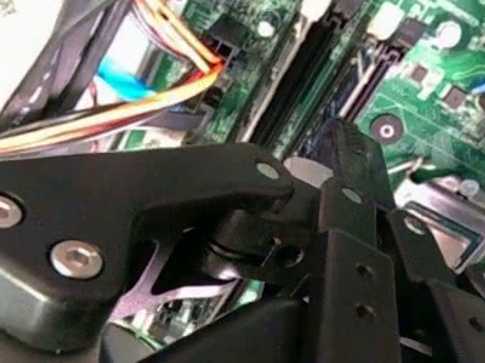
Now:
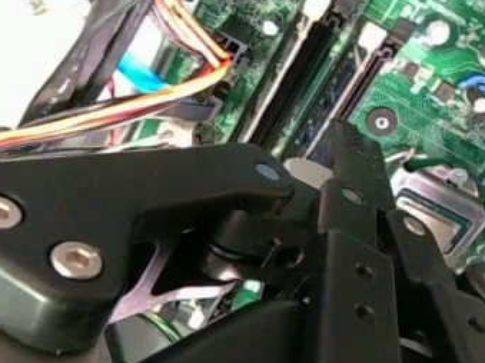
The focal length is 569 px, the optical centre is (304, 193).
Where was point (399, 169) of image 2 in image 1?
[406, 180]
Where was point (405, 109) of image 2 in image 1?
[412, 116]
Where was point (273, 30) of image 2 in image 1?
[269, 31]
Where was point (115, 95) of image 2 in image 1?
[97, 102]
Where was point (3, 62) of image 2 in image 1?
out of view
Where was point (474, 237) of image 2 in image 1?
out of view
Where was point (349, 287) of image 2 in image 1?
on the gripper
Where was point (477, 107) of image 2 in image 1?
out of view
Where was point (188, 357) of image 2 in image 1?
on the gripper
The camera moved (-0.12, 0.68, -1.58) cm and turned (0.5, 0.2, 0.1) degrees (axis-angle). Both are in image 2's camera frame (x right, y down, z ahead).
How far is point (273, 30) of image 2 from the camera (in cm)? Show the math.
Match in image 1: (269, 31)
Lens distortion: small
Without the rotation = (269, 31) rotated by (-0.5, -0.2, -0.1) degrees = (267, 36)
Shift in x = 267 - 273 = -6 px, too small to triangulate
Depth by eye ≈ 19.0 cm
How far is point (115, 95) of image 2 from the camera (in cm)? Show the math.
Match in image 1: (97, 102)
Lens distortion: small
Without the rotation = (97, 102) rotated by (-0.5, -0.2, -0.1) degrees = (95, 107)
Shift in x = 95 - 115 = -20 px
Pixels from centre = 95 - 304 = -209 px
Depth = (focal length * move right - pixels from centre * move ahead) / shift = (569 * (-0.12) - (-209) * (-1.58)) / (-20) = (-68.28 - 330.22) / (-20) = -398.5 / (-20) = 19.9 cm
